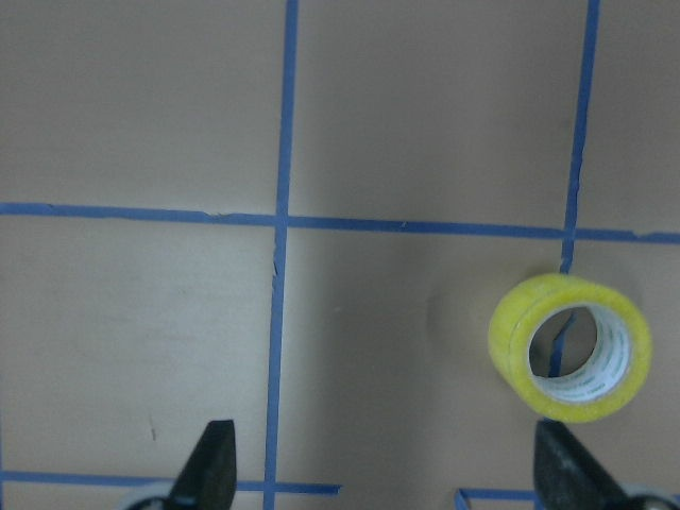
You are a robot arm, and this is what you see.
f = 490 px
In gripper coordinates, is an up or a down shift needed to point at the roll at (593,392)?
It's down.
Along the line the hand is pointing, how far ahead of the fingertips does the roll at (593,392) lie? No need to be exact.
Still 0.23 meters.
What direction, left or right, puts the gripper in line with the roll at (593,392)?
Right, no doubt.
